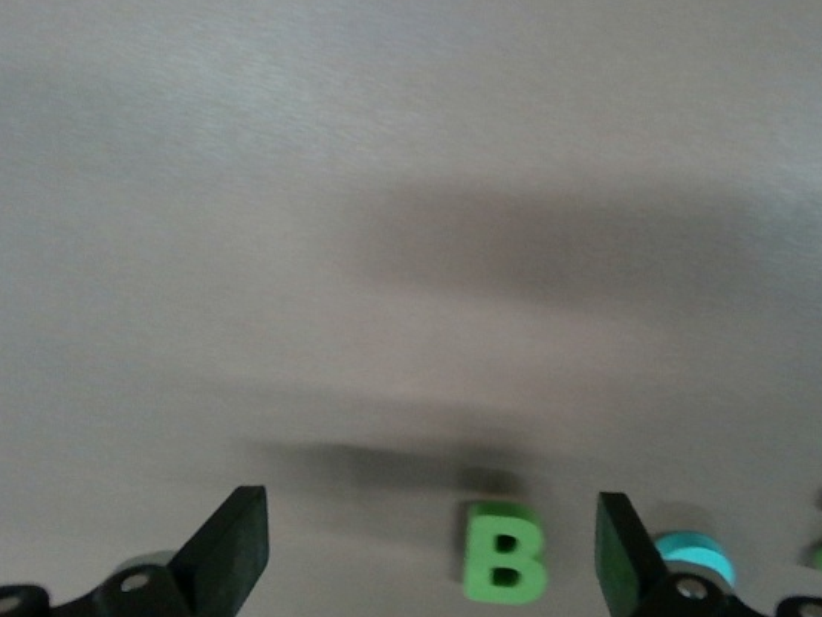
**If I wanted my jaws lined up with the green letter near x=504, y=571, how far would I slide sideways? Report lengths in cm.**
2.2cm right.

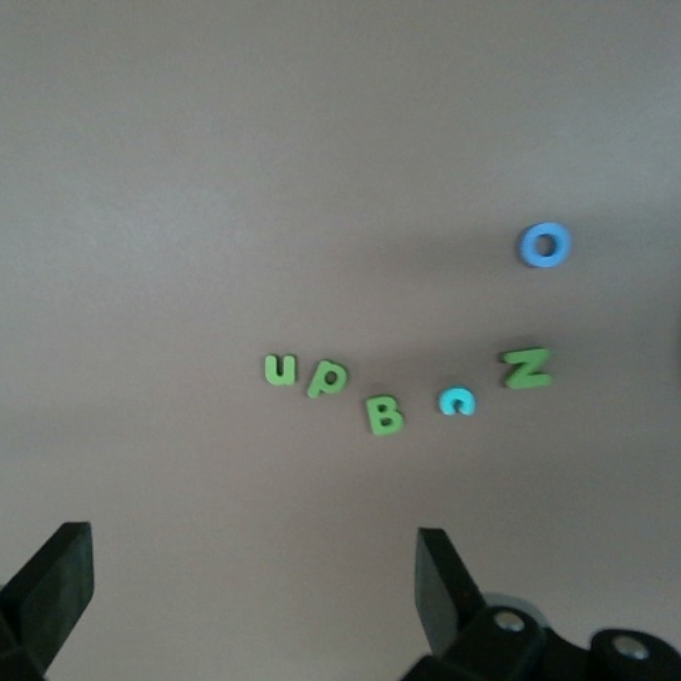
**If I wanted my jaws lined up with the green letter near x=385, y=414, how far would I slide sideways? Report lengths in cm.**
8.8cm right.

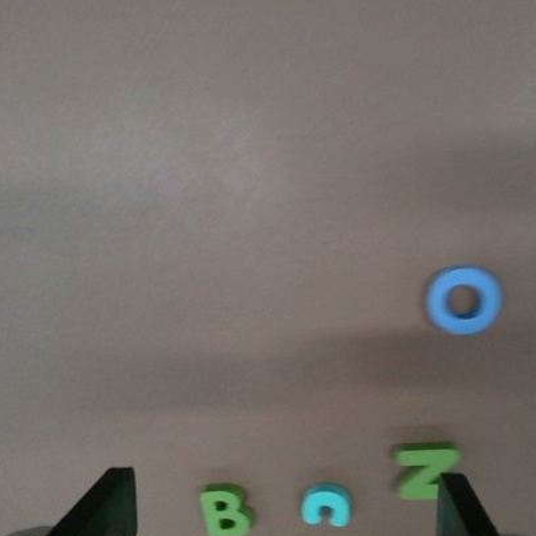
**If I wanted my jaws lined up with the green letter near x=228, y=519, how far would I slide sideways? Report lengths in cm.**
4.3cm left.

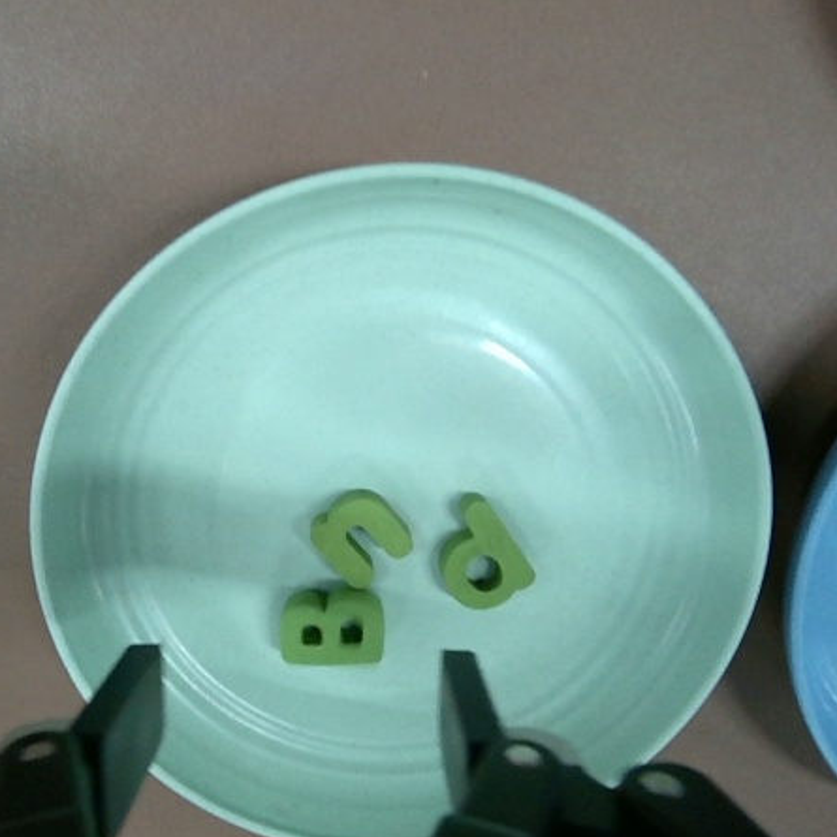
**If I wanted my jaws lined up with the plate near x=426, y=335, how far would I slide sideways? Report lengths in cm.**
3.2cm right.

